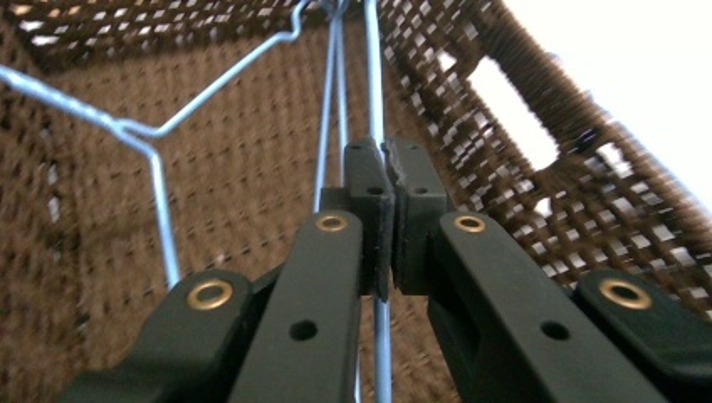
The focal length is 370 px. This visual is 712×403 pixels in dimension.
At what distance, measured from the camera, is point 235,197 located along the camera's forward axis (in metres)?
0.232

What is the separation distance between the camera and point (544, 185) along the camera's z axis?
20.6 centimetres

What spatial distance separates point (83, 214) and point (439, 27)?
0.249m

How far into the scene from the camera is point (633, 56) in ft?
1.335

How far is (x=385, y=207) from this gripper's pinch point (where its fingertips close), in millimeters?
22

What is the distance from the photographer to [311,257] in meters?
0.069

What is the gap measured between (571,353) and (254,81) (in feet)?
0.897

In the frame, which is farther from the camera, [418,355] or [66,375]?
[418,355]

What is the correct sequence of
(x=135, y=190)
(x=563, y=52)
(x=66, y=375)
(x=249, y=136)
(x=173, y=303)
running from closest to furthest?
(x=173, y=303) → (x=66, y=375) → (x=135, y=190) → (x=249, y=136) → (x=563, y=52)

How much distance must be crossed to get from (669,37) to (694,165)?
0.200m

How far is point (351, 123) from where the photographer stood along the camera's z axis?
0.276 metres

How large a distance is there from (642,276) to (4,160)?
0.993 feet

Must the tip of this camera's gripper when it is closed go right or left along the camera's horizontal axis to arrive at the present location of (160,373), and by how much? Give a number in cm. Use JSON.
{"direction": "left", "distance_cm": 3.1}

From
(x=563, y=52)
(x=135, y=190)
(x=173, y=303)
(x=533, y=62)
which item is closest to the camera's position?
(x=173, y=303)

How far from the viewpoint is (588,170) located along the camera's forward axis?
183mm

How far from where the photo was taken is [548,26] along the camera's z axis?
1.304ft

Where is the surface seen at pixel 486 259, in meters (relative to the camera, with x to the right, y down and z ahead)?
(0.025, 0.011, 0.069)

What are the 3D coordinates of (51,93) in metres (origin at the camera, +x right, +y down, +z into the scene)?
(-0.193, -0.069, 0.228)

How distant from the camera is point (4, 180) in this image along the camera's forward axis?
0.522ft

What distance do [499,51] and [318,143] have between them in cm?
13.0

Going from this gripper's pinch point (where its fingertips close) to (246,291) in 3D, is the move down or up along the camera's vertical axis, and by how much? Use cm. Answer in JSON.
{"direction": "down", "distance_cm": 2.0}

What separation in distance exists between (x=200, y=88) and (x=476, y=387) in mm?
265

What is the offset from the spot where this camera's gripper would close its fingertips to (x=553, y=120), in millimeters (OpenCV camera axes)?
(100, -39, 85)

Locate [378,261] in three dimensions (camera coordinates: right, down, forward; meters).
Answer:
(0.006, 0.015, 0.091)

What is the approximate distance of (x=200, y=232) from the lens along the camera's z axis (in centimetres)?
21.7

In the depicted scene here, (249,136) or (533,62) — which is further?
(249,136)

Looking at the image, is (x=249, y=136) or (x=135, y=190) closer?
(x=135, y=190)
